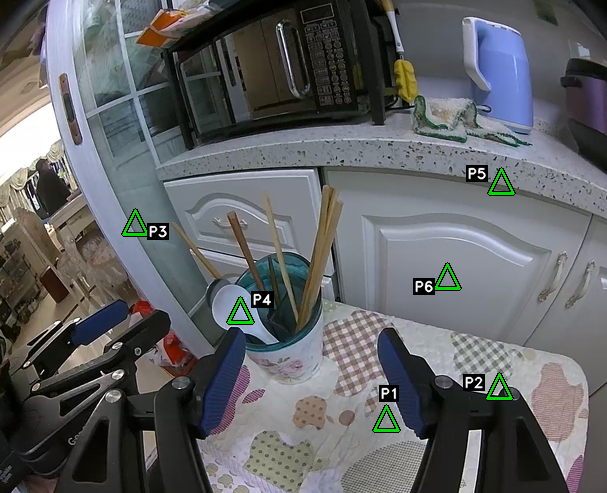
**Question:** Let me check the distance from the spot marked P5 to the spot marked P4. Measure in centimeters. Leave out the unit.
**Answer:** 35.7

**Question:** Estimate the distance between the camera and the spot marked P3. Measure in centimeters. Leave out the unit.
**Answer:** 58.6

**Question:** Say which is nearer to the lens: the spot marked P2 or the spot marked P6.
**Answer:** spot marked P2

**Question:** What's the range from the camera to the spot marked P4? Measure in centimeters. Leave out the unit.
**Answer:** 28.1

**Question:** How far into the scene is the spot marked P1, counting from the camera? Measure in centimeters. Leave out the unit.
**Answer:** 24.1

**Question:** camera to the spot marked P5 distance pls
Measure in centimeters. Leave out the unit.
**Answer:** 22.8

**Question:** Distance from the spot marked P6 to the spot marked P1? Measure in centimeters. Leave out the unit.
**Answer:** 25.3

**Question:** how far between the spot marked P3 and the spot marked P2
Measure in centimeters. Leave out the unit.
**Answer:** 86.9

